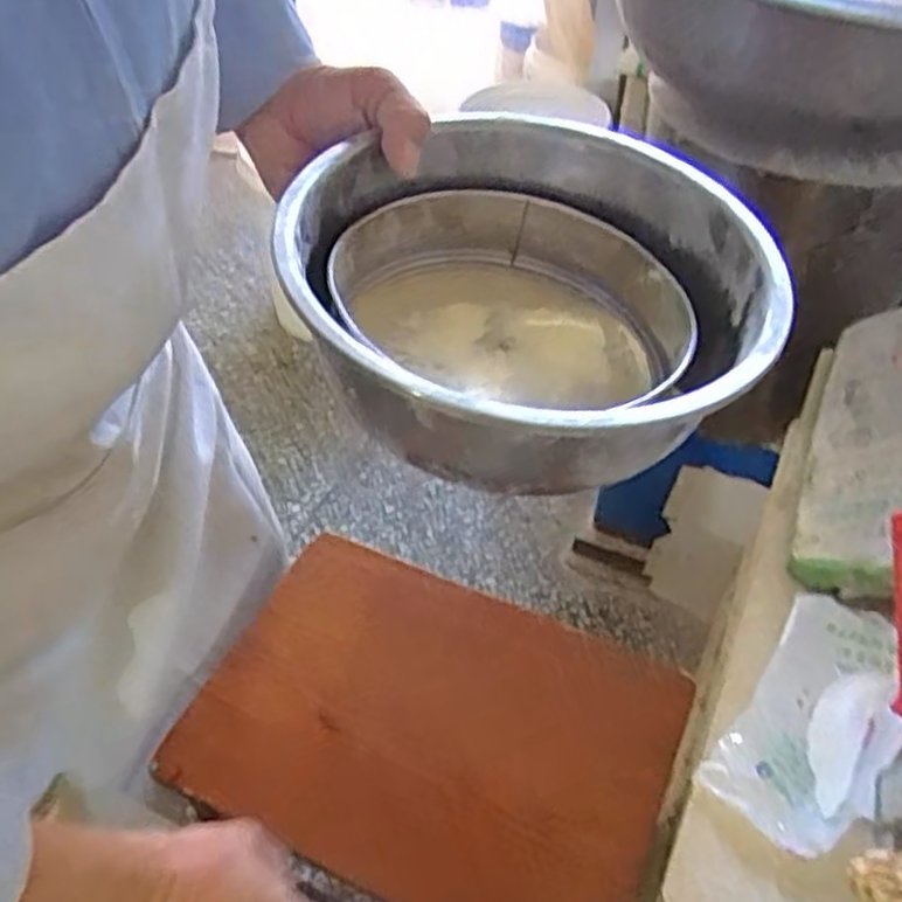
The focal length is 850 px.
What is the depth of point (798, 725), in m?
0.52
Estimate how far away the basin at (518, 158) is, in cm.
40.4
